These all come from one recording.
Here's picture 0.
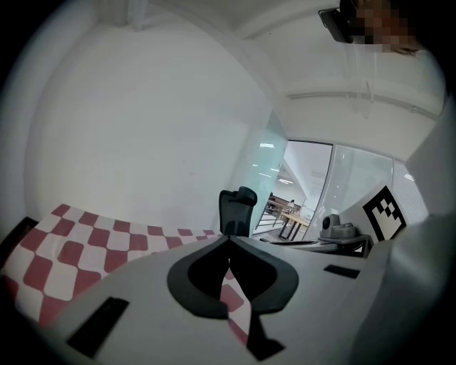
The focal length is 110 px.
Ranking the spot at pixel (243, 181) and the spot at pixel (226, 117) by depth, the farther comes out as the spot at pixel (243, 181).
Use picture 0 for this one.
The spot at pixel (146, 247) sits 0.28 m from the camera.
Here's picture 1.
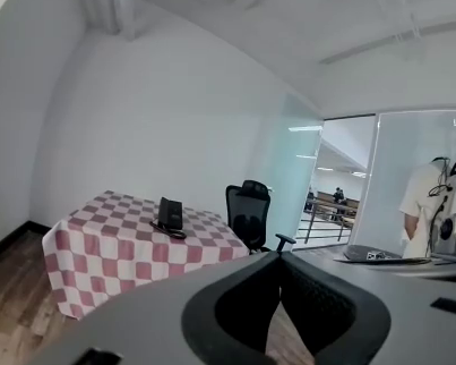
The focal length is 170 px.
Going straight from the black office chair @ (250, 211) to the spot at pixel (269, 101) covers 1.41 m.
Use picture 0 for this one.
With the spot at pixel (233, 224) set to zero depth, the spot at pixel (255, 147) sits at 0.49 m.
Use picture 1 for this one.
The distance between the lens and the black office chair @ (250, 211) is 1.73 m.
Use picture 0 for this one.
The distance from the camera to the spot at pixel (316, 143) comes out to 1.63 m.
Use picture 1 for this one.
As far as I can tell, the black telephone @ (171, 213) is 0.89 m from the camera.
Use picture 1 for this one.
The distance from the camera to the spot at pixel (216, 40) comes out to 1.65 m.
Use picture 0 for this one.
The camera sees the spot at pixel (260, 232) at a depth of 2.77 m.
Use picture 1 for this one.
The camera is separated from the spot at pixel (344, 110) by 1.97 m.
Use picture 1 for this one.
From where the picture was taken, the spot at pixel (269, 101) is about 2.02 m away.
